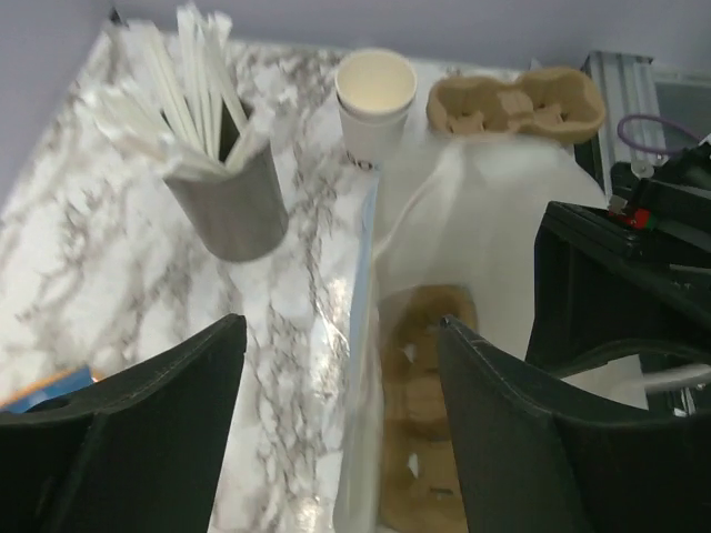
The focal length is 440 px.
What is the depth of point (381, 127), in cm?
46.2
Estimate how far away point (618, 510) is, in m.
0.054
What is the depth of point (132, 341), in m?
0.467
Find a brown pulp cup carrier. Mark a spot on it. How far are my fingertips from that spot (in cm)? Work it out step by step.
Where the fingertips would meet: pixel (339, 326), depth: about 14.9 cm
Brown pulp cup carrier: pixel (557, 104), depth: about 56.8 cm
Forward = object depth - fingertip depth = 56.8 - 14.9 = 41.9 cm
Right of the fingertips: about 26.8 cm
Down from the fingertips: about -23.8 cm
Distance = sqrt(forward^2 + right^2 + down^2) = sqrt(41.9^2 + 26.8^2 + (-23.8)^2) = 55.1 cm
